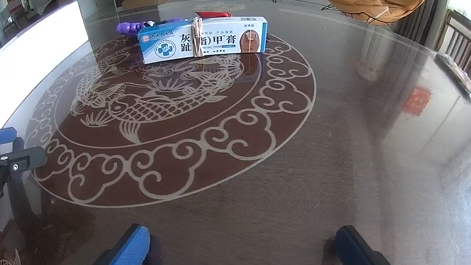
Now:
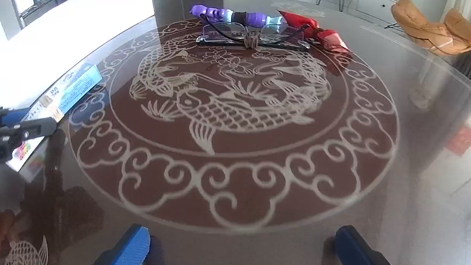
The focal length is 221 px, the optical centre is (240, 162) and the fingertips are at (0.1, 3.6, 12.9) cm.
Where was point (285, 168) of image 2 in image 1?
[201, 140]
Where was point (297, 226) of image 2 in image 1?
[215, 185]
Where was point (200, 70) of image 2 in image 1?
[127, 80]
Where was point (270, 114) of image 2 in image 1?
[186, 100]
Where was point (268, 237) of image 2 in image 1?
[190, 199]
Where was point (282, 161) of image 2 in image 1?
[197, 135]
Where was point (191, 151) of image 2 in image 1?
[121, 145]
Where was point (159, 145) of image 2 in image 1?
[96, 147]
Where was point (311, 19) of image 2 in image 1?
[226, 13]
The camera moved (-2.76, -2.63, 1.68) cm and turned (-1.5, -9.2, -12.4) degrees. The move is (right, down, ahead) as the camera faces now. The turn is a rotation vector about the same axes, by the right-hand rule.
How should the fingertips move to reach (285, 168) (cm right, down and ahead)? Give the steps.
Same point in image 1: (201, 140)
Lens distortion: small
Corrected for the turn = (201, 140) rotated by (1.5, 9.2, 12.4) degrees = (243, 131)
Parallax in x = 243 − 285 = -42 px
Pixels from centre = 243 − 240 = 3 px
Depth = (focal length × move right − pixels from centre × move ahead) / parallax = (221 × (-2.76) − 3 × 1.68) / (-42) = (-609.96 − 5.04) / (-42) = -615 / (-42) = 14.6 cm
Right of the camera = (x − centre x) × depth / focal length = (285 − 240) × 14.6 / 221 = 3.0 cm
Down from the camera = (y − centre y) × depth / focal length = (168 − 162) × 14.6 / 221 = 0.4 cm
Offset = (right, down, depth) − fingertips = (3.0, 0.4, 14.6) − (0.1, 3.6, 12.9) = (2.9, -3.2, 1.7) cm
Between the fingers? no
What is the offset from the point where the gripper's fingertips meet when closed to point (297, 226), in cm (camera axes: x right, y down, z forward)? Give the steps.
Same point in image 1: (215, 185)
Lens distortion: too large to triangulate
Depth by eye ≈ 11.8 cm
Right of the camera ≈ 3.2 cm
Down from the camera ≈ 3.6 cm
Offset = (right, down, depth) − fingertips = (3.2, 3.6, 11.8) − (0.1, 3.6, 12.9) = (3.1, 0.0, -1.1) cm
Between the fingers? maybe
